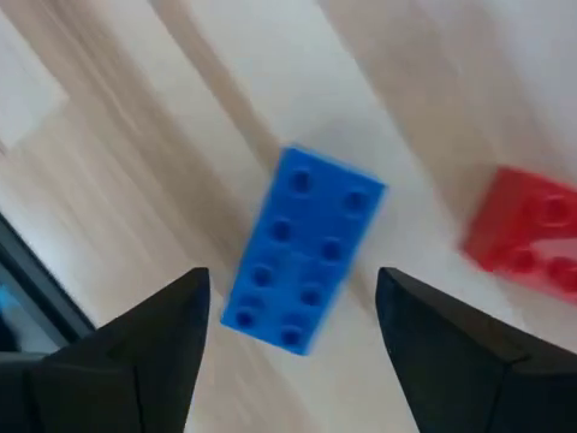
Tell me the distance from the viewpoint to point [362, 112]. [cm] The depth of point [362, 112] is 12.8 centimeters.
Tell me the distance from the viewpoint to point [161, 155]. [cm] The depth of point [161, 155] is 13.4 centimeters.
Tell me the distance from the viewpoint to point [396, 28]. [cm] The depth of point [396, 28] is 12.1 centimeters.
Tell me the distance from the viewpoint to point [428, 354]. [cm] The depth of point [428, 354] is 8.1 centimeters.
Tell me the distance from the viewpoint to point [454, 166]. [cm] The depth of point [454, 166] is 13.1 centimeters.
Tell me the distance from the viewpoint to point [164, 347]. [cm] The depth of point [164, 347] is 6.6 centimeters.
